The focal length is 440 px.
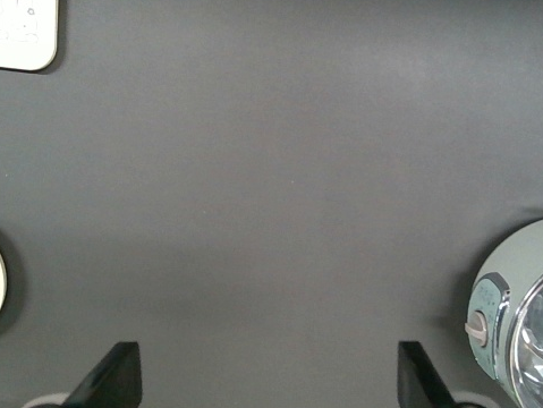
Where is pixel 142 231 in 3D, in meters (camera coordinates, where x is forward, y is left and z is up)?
(0.609, 0.177, -0.038)

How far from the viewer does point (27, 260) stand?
635mm

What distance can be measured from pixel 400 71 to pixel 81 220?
1.543 ft

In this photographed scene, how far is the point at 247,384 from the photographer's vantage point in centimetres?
62.8

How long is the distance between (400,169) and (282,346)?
0.291 meters

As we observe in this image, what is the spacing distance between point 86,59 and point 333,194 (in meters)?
0.369

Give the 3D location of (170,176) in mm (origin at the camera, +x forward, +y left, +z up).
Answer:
(593, 134, 37)

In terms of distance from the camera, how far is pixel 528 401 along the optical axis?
461 mm

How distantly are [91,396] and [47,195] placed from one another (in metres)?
0.567

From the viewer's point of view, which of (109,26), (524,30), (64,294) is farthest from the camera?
(64,294)

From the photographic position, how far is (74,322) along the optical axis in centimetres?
64.1

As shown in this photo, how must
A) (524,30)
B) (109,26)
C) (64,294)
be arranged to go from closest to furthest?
(524,30), (109,26), (64,294)

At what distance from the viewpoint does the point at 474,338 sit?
521 mm

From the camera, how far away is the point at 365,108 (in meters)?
0.550

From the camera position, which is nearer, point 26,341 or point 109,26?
point 109,26

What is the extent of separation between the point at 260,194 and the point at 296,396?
0.962ft

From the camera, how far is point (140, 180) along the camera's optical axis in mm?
598

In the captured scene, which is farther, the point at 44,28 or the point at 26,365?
the point at 26,365

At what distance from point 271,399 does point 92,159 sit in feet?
1.373

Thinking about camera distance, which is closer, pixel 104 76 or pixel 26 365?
pixel 104 76

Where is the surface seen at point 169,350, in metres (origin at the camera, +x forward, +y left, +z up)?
(0.632, 0.145, -0.210)

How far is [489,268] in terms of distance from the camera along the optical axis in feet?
1.687

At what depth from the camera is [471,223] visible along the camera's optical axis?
1.830 feet
